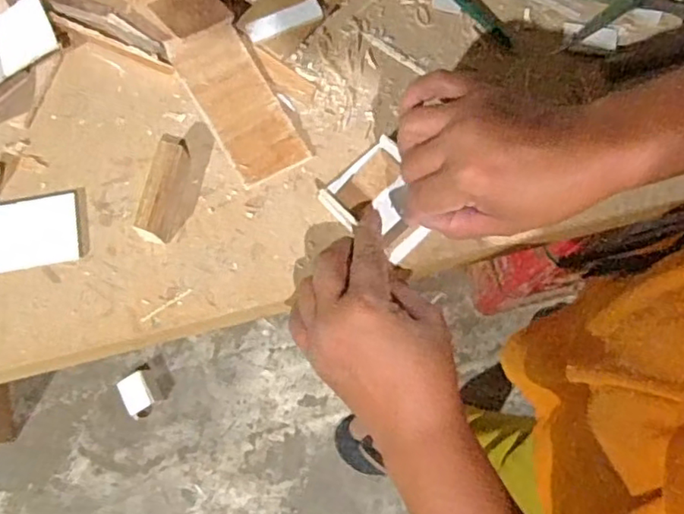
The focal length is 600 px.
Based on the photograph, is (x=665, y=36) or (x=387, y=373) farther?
(x=665, y=36)

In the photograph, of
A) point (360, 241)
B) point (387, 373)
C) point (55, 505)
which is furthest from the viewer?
point (55, 505)

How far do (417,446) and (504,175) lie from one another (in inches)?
6.19

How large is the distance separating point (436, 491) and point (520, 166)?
0.183 metres

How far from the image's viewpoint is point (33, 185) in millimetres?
439

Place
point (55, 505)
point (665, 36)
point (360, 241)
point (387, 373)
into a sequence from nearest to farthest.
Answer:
1. point (387, 373)
2. point (360, 241)
3. point (665, 36)
4. point (55, 505)

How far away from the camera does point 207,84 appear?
43.6 cm

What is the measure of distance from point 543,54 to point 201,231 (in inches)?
11.09

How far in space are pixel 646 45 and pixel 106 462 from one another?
45.96 inches

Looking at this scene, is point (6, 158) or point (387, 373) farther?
point (6, 158)

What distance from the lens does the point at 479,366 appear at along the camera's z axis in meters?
1.207

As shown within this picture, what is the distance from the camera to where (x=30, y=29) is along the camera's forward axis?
433mm

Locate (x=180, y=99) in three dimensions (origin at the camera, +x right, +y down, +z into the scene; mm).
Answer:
(-123, -119, 450)

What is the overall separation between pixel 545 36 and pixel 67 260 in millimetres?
388

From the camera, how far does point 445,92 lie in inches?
14.22

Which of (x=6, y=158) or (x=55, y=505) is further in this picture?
(x=55, y=505)

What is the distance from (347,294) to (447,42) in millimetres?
223

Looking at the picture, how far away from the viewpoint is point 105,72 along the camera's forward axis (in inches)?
18.12

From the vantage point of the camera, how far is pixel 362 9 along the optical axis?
461 mm

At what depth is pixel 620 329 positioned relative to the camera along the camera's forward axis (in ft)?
1.217

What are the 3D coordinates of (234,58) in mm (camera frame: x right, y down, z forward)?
(-80, -148, 442)

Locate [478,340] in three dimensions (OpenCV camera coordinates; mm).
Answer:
(271, 167, 1213)

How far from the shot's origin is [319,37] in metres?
0.457
